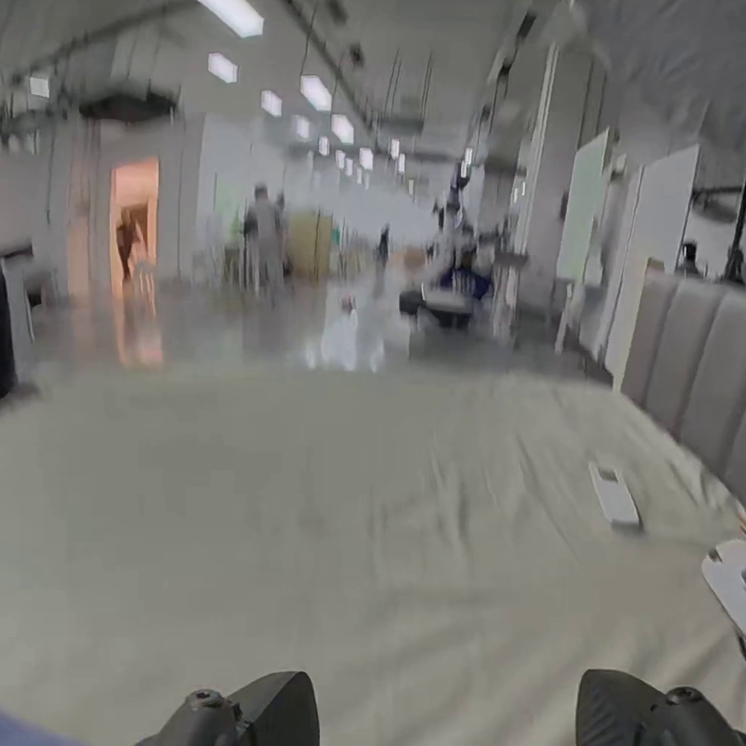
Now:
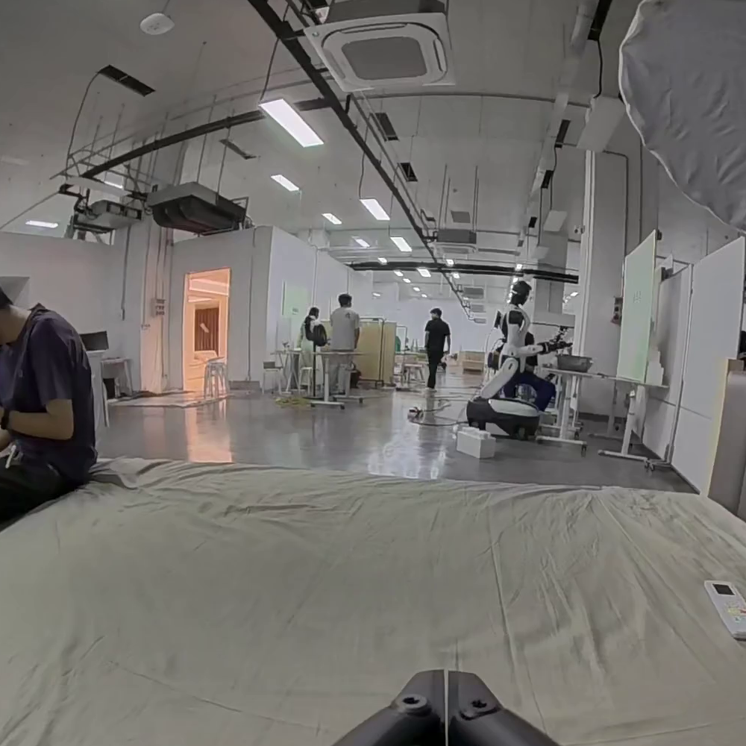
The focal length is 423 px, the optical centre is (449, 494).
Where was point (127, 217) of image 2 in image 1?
[52, 118]
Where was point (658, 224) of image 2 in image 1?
[616, 128]
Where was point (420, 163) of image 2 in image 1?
[369, 47]
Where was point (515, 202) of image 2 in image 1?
[468, 92]
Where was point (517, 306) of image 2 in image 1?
[455, 197]
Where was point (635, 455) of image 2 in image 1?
[569, 352]
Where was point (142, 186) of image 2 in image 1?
[68, 84]
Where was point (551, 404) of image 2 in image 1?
[487, 297]
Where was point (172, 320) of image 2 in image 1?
[99, 220]
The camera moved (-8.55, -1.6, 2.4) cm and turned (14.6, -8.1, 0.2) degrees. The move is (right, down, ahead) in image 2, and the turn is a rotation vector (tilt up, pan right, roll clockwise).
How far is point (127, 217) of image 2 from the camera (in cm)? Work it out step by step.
In image 1: (52, 118)
Lens distortion: too large to triangulate
Depth ≈ 473.3 cm
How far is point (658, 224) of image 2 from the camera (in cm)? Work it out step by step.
In image 1: (616, 128)
Lens distortion: too large to triangulate
Depth ≈ 496.7 cm
